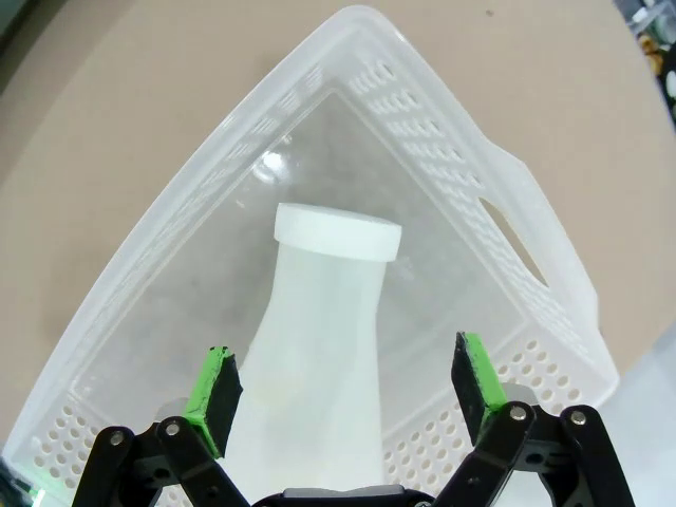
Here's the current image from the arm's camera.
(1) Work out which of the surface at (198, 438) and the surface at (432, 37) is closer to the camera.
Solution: The surface at (198, 438)
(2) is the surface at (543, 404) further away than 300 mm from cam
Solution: Nope
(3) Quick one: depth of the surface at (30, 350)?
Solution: Roughly 196 mm
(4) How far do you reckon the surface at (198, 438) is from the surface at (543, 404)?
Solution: Roughly 178 mm
